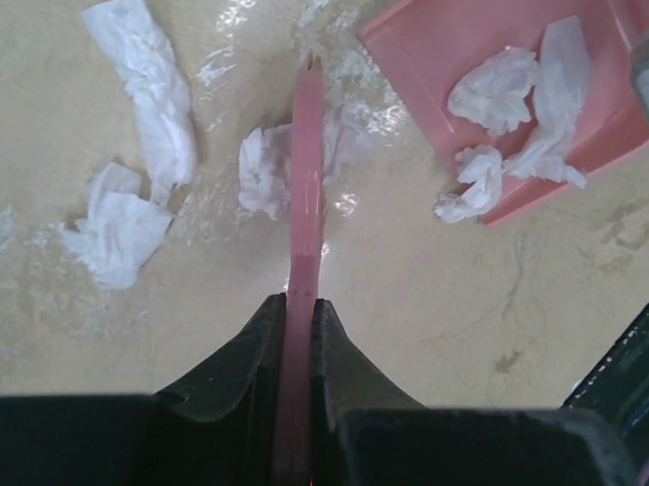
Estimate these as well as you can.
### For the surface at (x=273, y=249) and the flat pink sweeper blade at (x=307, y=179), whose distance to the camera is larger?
Looks like the surface at (x=273, y=249).

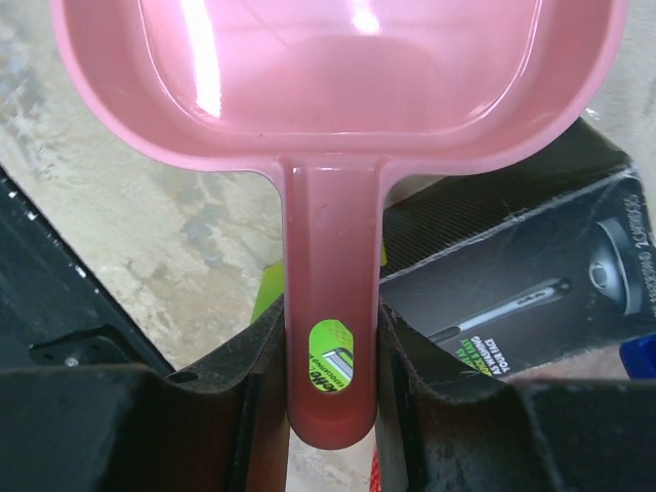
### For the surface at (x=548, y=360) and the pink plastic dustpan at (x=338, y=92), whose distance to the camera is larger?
Looks like the surface at (x=548, y=360).

